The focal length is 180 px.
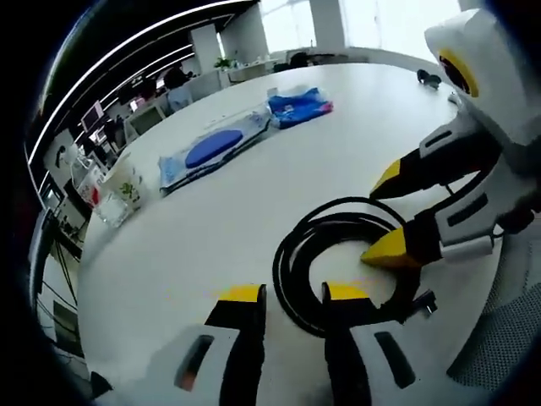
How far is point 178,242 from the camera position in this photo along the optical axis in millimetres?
173

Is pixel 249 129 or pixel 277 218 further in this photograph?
pixel 249 129

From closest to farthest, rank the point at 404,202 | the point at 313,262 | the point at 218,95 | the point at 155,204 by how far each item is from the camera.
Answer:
the point at 313,262, the point at 404,202, the point at 155,204, the point at 218,95

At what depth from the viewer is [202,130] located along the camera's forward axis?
14.99 inches

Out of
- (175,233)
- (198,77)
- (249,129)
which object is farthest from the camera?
(198,77)

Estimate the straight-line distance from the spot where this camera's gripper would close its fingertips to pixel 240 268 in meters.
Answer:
0.044

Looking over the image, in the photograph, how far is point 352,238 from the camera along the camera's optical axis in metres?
0.145

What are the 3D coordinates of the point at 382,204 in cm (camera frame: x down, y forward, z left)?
(-0.5, 16.1, -9.4)

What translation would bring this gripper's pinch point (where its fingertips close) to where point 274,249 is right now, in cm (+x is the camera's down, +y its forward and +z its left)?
(-1.5, 2.8, 0.9)

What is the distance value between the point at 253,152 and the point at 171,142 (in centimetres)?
31.8

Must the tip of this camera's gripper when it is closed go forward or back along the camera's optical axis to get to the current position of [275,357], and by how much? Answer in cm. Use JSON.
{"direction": "back", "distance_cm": 3.0}

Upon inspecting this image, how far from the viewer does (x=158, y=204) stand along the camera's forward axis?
0.738 feet

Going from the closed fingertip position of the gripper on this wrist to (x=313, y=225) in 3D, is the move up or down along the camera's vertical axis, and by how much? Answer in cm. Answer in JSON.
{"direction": "up", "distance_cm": 3.6}

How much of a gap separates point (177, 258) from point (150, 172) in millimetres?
275

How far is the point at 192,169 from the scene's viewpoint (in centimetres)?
25.2

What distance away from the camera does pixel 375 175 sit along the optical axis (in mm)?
190

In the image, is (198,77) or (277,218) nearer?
(277,218)

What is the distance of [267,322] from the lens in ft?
0.371

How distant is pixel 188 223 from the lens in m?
0.188

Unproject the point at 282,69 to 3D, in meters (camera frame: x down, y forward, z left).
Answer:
(-2.026, 2.038, 0.077)

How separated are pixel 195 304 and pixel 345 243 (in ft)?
0.468

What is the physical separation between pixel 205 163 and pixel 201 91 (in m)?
1.859

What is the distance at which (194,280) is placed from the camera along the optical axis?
14.2 centimetres

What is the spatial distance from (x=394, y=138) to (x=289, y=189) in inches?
7.77

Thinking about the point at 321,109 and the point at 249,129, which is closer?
the point at 249,129

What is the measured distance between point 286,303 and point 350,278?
5.2 cm

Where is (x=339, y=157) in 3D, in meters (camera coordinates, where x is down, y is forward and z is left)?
(-0.066, 0.219, -0.066)
